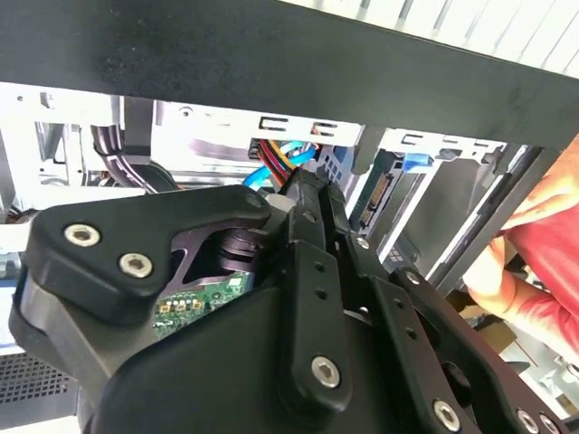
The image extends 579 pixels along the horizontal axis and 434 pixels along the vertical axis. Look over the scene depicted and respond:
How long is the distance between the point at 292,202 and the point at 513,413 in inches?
3.34

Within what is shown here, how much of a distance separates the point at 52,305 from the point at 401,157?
0.563 feet

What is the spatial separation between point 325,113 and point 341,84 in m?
0.012

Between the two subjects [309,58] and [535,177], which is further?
[535,177]

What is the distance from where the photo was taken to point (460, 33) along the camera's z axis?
1.093ft

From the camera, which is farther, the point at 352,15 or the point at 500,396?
the point at 352,15

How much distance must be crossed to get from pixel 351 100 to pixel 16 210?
0.134m

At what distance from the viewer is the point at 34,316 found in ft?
0.227

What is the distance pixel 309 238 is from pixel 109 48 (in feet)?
0.261

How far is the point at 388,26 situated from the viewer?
12.5 cm

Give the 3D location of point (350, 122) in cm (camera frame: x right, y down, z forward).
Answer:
(2.5, -3.7, 14.4)

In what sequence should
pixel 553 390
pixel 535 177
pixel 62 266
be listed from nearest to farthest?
pixel 62 266 < pixel 535 177 < pixel 553 390

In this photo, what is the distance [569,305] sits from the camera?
664 mm

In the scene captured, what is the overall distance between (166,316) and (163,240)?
0.391 metres

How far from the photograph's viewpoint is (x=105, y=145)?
0.500ft

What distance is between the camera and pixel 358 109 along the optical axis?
0.463 feet

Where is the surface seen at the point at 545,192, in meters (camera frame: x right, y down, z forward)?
(0.313, -0.028, 0.431)

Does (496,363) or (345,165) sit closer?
(496,363)

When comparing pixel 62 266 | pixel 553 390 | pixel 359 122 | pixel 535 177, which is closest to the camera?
pixel 62 266

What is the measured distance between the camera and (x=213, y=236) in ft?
0.357

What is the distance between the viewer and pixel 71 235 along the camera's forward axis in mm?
68

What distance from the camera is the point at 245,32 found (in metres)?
0.110

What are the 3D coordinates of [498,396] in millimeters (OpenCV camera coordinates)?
(48, 41, 81)
